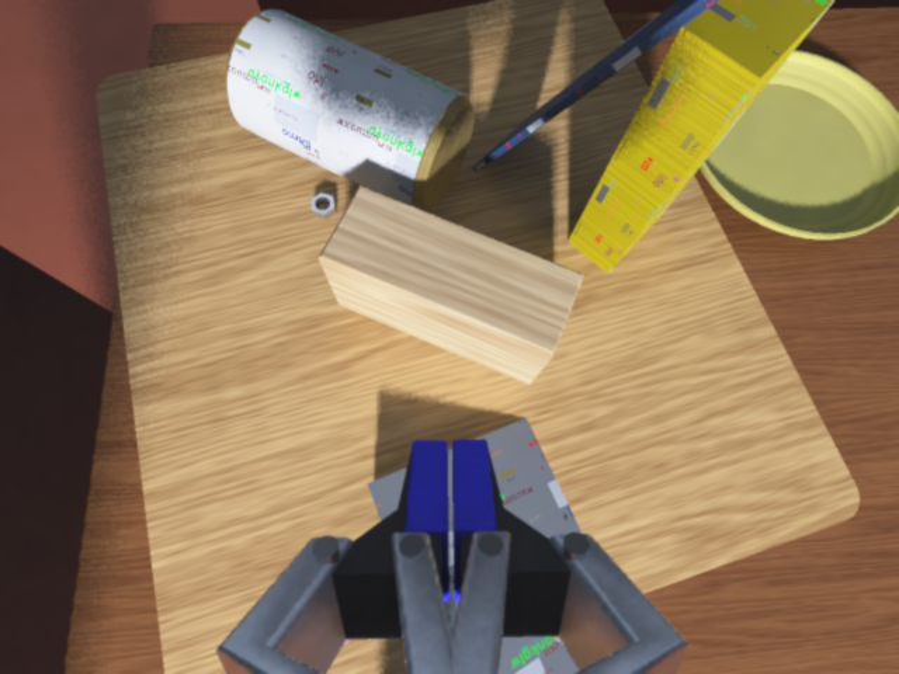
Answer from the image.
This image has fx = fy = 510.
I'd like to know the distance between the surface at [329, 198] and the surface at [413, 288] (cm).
10.8 centimeters
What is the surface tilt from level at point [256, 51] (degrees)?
21 deg
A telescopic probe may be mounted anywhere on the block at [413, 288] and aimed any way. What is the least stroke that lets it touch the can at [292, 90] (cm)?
1.6 centimeters
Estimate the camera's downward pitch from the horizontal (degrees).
72 deg
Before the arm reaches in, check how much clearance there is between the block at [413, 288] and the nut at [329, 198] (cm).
3.0 centimeters
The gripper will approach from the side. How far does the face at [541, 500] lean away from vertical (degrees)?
73 deg
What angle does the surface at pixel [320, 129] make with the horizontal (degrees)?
59 deg
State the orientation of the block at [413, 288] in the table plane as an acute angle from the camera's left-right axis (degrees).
23 deg
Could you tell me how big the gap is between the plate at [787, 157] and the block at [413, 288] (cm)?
12.4 centimeters
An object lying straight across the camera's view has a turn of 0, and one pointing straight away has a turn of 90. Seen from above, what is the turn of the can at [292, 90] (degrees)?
28 deg
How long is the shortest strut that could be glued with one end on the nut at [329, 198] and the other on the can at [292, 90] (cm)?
1.3 centimeters
